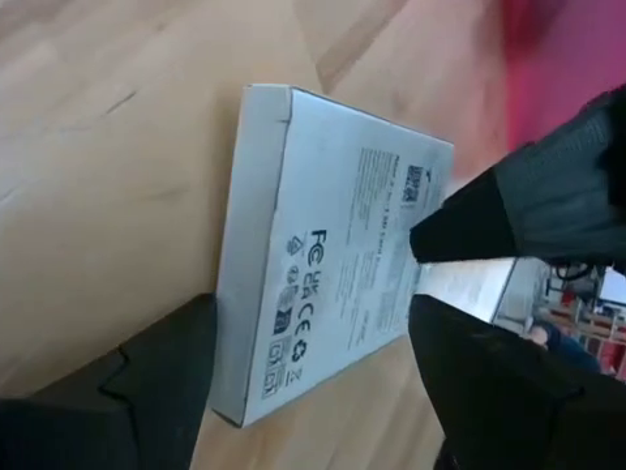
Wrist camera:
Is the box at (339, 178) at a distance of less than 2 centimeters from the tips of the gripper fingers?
no
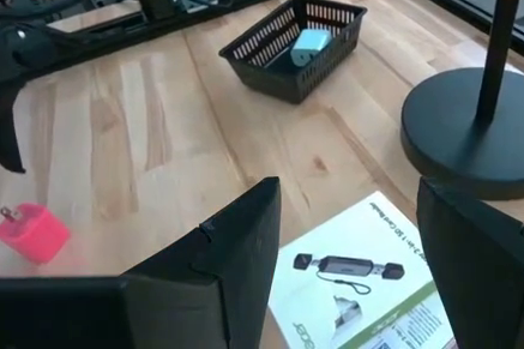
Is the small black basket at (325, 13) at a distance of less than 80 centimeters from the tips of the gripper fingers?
yes
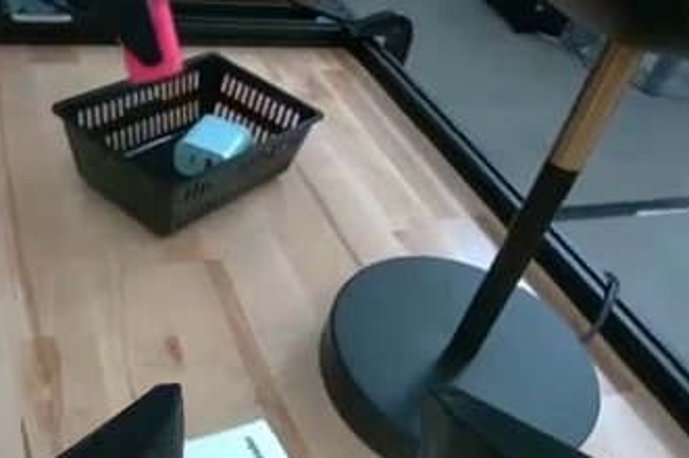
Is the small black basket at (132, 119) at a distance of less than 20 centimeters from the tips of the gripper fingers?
no
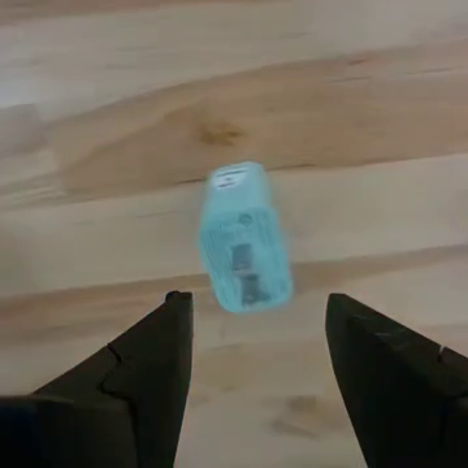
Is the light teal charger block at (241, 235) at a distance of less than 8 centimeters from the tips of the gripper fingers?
yes
